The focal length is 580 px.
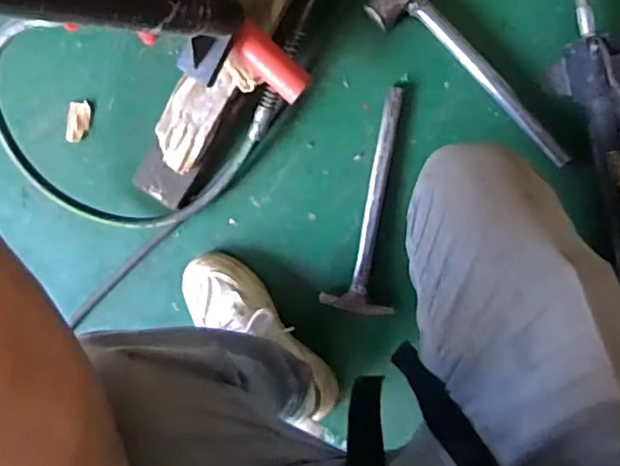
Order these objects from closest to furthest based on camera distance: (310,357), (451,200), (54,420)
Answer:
1. (54,420)
2. (451,200)
3. (310,357)

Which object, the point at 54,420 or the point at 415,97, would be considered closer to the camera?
the point at 54,420

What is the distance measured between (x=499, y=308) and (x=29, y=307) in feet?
1.19

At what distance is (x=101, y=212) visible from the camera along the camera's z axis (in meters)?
0.83

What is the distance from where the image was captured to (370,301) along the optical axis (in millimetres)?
773

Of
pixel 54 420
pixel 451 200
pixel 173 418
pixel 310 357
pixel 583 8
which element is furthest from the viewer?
pixel 310 357

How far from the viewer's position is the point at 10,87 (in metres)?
0.85

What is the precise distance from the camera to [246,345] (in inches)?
24.68

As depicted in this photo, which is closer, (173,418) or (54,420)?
(54,420)

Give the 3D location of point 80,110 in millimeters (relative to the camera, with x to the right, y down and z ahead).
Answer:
(-318, -173, 830)

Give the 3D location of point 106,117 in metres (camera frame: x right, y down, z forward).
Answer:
(-0.286, -0.166, 0.839)

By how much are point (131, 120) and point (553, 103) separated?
0.58 metres

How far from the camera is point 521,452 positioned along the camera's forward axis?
45.7cm

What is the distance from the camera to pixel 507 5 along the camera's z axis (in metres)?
0.72

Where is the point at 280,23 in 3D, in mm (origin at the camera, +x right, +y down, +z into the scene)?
(-36, -265, 722)

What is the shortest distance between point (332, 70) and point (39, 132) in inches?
17.23

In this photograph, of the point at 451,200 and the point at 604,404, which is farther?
the point at 451,200

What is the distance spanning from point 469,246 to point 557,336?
109 millimetres

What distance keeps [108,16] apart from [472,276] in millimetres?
380

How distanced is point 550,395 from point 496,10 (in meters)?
0.49

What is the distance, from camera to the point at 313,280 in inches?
32.09

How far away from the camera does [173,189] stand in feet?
2.62

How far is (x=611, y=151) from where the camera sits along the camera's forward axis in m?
0.65
